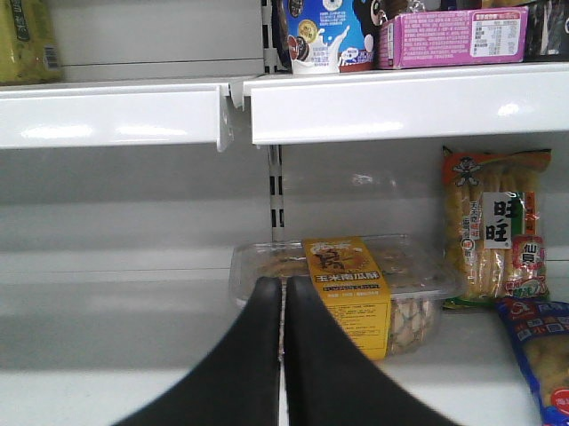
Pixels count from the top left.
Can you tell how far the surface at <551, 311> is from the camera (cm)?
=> approximately 47.4 cm
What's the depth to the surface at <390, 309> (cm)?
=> approximately 42.7 cm
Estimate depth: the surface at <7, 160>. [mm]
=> approximately 620 mm
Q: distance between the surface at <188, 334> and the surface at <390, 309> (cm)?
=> approximately 25.0 cm
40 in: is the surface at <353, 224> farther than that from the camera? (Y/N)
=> N
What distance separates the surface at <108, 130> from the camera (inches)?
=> approximately 9.6 in
